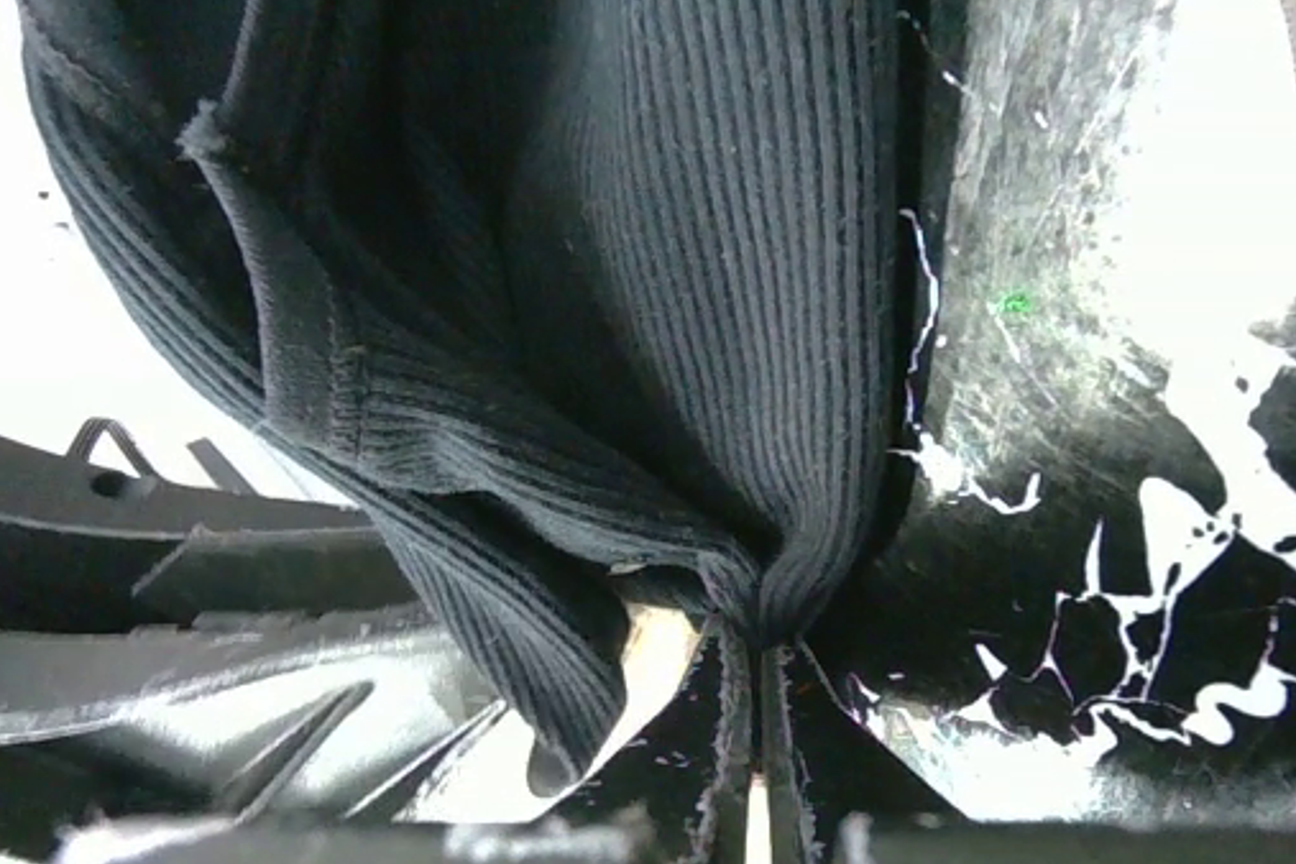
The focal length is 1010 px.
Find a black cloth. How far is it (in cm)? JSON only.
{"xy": [489, 187], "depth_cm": 12.3}
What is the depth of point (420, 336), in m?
0.111
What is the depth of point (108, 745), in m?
0.156
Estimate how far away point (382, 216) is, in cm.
11.4
